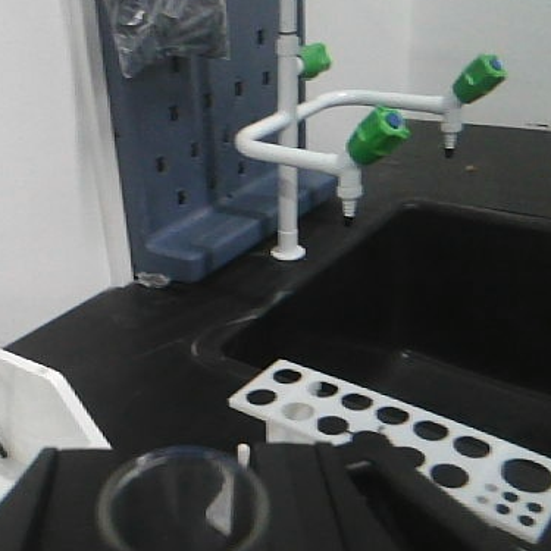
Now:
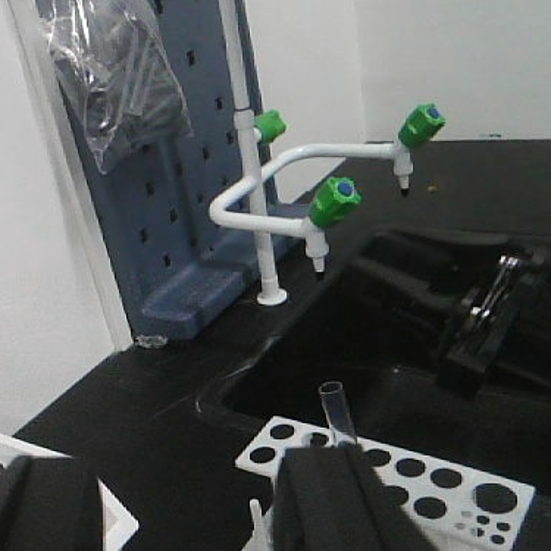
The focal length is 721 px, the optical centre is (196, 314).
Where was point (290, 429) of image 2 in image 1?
[296, 375]
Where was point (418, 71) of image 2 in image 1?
[471, 47]
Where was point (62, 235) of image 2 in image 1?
[72, 146]
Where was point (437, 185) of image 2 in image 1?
[476, 165]
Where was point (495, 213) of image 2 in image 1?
[538, 198]
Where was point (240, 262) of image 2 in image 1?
[259, 211]
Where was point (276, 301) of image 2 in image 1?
[292, 257]
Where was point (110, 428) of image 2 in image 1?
[97, 359]
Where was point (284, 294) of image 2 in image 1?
[301, 251]
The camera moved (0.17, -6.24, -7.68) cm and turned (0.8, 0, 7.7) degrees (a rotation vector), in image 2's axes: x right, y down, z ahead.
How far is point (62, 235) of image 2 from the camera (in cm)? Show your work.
In image 1: (72, 146)
Lens distortion: small
Without the rotation = (72, 146) rotated by (-0.8, 0, -7.7) degrees = (52, 175)
Parallax in y = 175 - 235 = -60 px
Pixels from centre = 175 - 314 = -139 px
Depth = (focal length * move down - pixels from centre * move ahead) / parallax = (721 * (-6.24) - (-139) * (-7.68)) / (-60) = (-4499.04 - 1067.52) / (-60) = -5566.56 / (-60) = 92.8 cm
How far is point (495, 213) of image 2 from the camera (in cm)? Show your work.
In image 1: (538, 198)
Lens distortion: too large to triangulate
Depth by eye ≈ 116.2 cm
